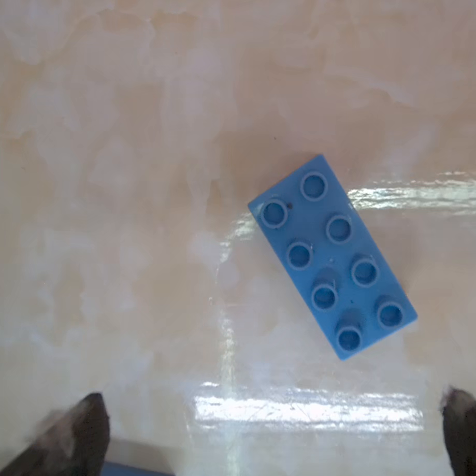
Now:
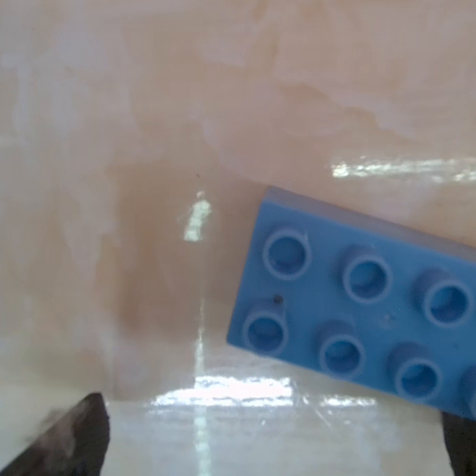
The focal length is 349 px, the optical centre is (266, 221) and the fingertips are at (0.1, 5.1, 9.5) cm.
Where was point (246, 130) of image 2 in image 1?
[306, 107]
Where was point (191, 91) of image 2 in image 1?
[271, 85]
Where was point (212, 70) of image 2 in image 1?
[284, 71]
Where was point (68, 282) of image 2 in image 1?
[187, 214]
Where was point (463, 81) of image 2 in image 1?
[445, 68]
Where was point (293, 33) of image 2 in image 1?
[335, 46]
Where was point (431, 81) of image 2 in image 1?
[424, 70]
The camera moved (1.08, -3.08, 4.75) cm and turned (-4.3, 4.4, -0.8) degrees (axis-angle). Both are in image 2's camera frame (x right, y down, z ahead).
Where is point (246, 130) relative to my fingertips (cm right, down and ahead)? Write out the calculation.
In image 1: (306, 107)
Lens distortion: small, but non-square pixels can throw off triangulation
Depth by eye: about 8.7 cm
Right of the camera: about -0.5 cm
Down from the camera: about -2.1 cm
From the fingertips = (right, down, depth) - fingertips = (-0.5, -2.1, 8.7) - (0.1, 5.1, 9.5) = (-0.6, -7.2, -0.8) cm
Is that point where the fingertips would close? no
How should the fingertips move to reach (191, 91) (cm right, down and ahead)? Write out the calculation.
In image 1: (271, 85)
Lens distortion: small
Corrected for the turn = (271, 85) rotated by (4.3, -4.4, 0.8) degrees = (246, 53)
Shift in x = 246 - 191 = 55 px
Pixels from centre = 246 - 266 = -20 px
Depth = (focal length * move right - pixels from centre * move ahead) / shift = (349 * 1.08 - (-20) * 4.75) / 55 = (376.92 - (-95)) / 55 = 471.92 / 55 = 8.6 cm
Right of the camera: about -1.9 cm
Down from the camera: about -3.0 cm
From the fingertips = (right, down, depth) - fingertips = (-1.9, -3.0, 8.6) - (0.1, 5.1, 9.5) = (-2.0, -8.1, -0.9) cm
Is that point where the fingertips would close? no
